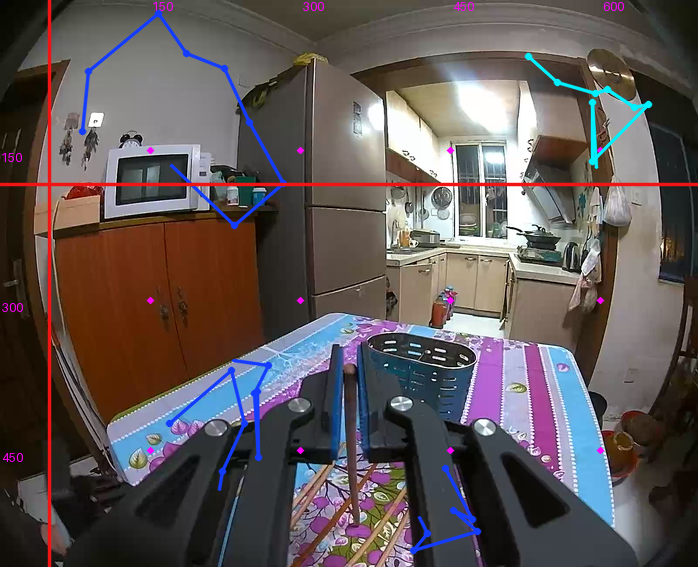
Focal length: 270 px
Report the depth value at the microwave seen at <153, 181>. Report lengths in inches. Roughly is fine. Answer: 26 inches.
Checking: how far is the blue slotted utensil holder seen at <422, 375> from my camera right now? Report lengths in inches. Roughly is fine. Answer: 12 inches.
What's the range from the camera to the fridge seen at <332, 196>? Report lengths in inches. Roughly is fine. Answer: 41 inches.
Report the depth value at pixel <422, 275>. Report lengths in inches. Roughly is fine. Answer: 80 inches.
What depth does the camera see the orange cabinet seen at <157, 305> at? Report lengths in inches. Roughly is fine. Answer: 29 inches.
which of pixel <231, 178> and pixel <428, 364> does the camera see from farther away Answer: Pixel <231, 178>.
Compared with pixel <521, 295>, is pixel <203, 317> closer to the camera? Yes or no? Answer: Yes.
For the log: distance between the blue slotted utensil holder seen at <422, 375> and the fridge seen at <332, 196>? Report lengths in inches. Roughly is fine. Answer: 35 inches.
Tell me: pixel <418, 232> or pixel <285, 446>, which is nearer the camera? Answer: Pixel <285, 446>.
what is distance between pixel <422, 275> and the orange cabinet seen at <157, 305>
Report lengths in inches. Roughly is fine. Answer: 70 inches.
